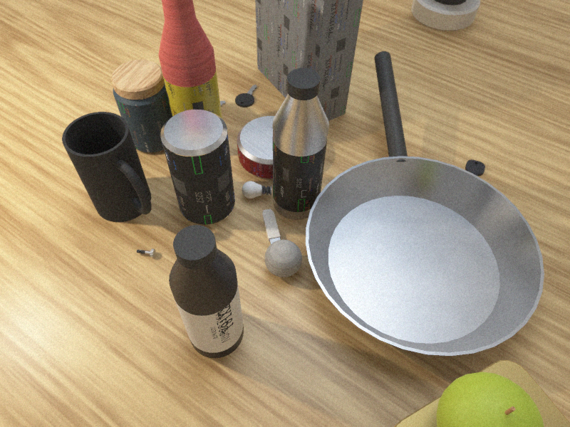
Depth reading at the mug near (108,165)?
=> 47.0 cm
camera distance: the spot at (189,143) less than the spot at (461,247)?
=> yes
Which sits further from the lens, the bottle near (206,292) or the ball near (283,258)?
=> the ball
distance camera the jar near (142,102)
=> 54.0 cm
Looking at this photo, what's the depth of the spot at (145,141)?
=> 58.7 cm
